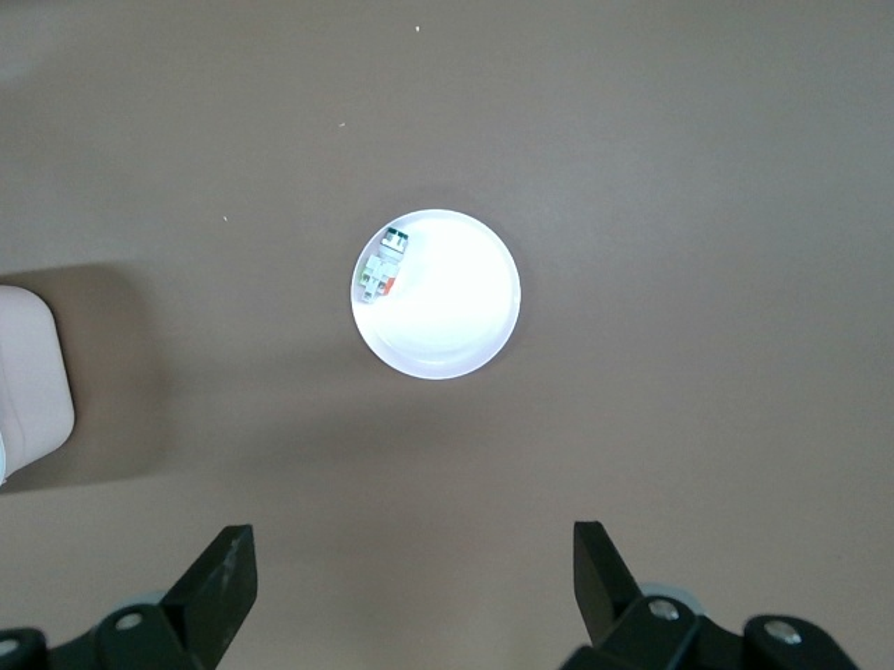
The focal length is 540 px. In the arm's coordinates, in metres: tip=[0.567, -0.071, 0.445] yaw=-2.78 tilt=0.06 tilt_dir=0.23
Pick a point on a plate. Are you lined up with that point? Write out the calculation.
Plate: pixel (449, 314)
Going straight down, the gripper lands at: (461, 347)
Error right in the picture ≈ -0.014 m
Error up in the picture ≈ 0.037 m
Picture right, in the arm's axes = (cos(yaw), sin(yaw)) = (cos(-2.78), sin(-2.78)) = (-0.935, -0.354)
Picture up, in the arm's axes = (-sin(yaw), cos(yaw)) = (0.354, -0.935)
Move = error right × picture right + error up × picture up = -0.014 × (-0.935, -0.354) + 0.037 × (0.354, -0.935) = (0.026, -0.030) m
Target = tip + move = (0.567, -0.071) + (0.026, -0.030) = (0.593, -0.101) m
Distance to move = √(0.026² + (-0.030)²) = 0.040 m
Lined up (within 0.02 m)? 0.040 ≥ 0.02, so no
